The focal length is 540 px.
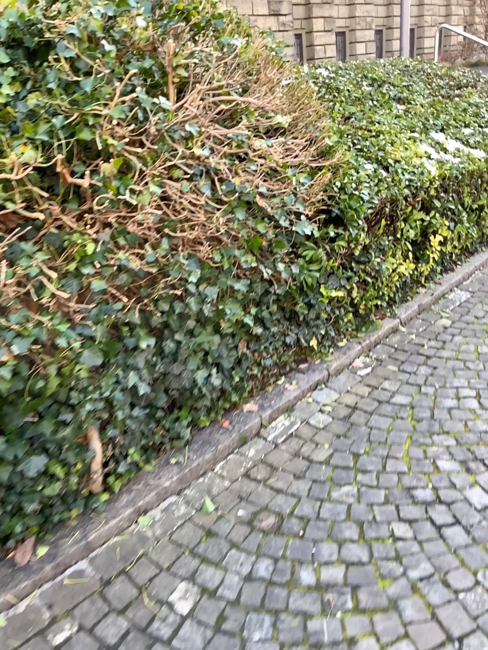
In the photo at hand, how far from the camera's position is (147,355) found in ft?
7.08

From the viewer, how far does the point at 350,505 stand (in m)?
2.11

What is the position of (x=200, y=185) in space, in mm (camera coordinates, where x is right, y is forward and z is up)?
(-183, 2338, 576)

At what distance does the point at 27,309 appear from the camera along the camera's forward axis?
5.99ft

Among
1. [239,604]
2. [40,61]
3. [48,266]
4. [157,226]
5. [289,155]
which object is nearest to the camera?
[239,604]

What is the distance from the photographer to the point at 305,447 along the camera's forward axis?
246 centimetres

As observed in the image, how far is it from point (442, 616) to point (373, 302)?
206 cm

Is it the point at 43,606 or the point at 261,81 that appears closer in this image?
the point at 43,606

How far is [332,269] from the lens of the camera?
305 centimetres

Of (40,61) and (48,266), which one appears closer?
(48,266)

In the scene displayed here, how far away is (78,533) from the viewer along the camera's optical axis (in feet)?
6.58

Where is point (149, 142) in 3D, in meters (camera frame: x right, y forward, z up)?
(-0.37, 2.13, 0.70)

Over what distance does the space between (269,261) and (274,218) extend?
21cm

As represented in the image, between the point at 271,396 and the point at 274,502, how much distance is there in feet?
2.27

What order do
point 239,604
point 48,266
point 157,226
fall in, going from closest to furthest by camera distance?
point 239,604 < point 48,266 < point 157,226

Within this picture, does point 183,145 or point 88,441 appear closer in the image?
point 88,441

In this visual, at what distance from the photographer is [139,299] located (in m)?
2.17

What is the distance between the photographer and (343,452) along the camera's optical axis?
2.41 meters

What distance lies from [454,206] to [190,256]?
2603 mm

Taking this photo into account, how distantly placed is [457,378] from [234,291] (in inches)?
52.9

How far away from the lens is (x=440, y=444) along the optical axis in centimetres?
238

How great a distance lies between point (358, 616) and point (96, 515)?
3.34ft

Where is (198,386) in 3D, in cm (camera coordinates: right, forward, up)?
(-20, 242, -31)
